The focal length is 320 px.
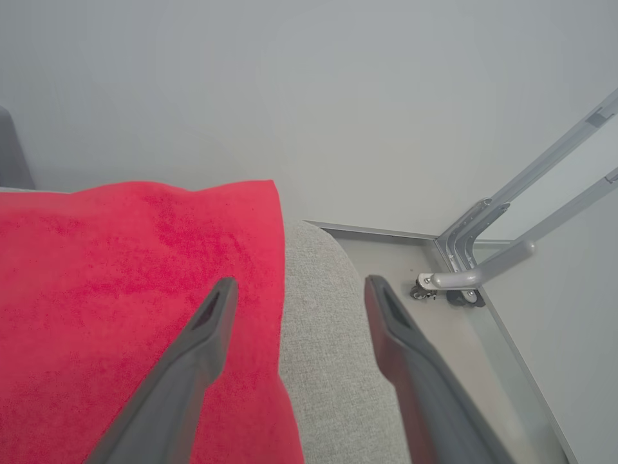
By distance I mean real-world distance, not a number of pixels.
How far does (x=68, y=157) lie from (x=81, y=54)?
19.5 cm

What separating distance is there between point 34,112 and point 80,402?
19.24 inches

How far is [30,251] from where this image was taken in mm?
137

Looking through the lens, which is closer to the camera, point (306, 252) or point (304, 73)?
point (306, 252)

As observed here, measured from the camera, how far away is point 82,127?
1.507 feet

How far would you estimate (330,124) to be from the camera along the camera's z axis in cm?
54.1

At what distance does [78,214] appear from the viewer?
0.152 meters

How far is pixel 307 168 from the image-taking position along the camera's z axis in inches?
24.38

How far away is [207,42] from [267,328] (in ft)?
1.290

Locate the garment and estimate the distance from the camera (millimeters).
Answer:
(46, 310), 127 millimeters

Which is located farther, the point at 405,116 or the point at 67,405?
the point at 405,116

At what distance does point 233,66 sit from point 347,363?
0.401 meters

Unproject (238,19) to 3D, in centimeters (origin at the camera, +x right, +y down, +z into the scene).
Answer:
(-8.7, -26.2, 38.1)

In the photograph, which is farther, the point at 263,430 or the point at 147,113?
the point at 147,113

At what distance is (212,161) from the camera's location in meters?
0.564

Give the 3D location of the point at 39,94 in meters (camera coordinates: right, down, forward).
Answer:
(-0.365, -0.187, 0.402)

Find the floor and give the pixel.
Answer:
(400,258)

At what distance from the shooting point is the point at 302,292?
0.851ft

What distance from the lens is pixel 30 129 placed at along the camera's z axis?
0.441 m

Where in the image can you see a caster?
(420, 292)
